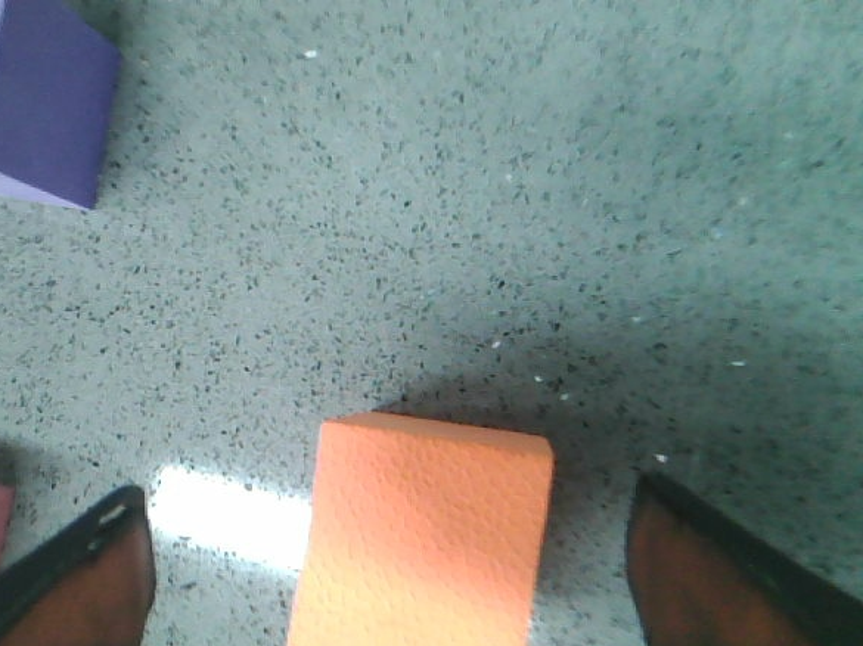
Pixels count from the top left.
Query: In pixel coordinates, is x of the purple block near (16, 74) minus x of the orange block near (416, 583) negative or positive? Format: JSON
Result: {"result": "negative"}
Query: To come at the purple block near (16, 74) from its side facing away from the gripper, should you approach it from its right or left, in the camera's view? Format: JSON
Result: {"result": "left"}
